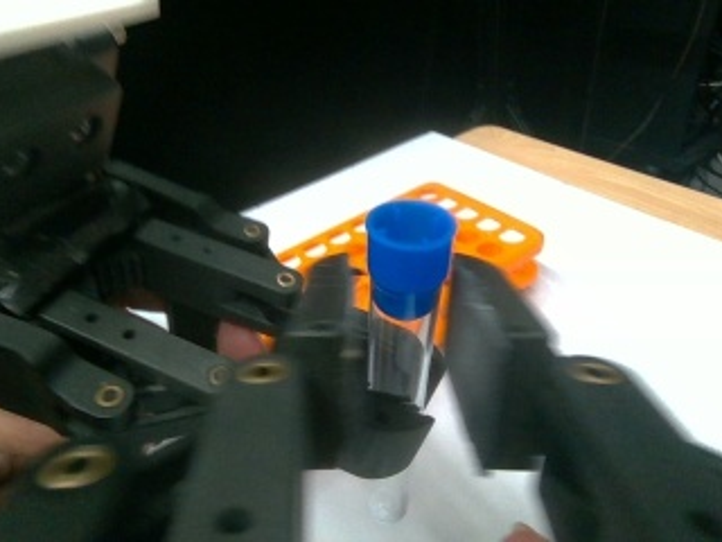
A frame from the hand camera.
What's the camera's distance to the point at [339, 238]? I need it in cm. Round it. 39 centimetres
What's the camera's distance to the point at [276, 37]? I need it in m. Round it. 1.05 metres
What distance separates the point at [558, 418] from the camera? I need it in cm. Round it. 6 centimetres
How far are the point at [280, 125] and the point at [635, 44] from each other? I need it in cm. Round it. 97 centimetres
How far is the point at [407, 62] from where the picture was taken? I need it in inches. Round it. 53 inches
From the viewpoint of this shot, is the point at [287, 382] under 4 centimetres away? no
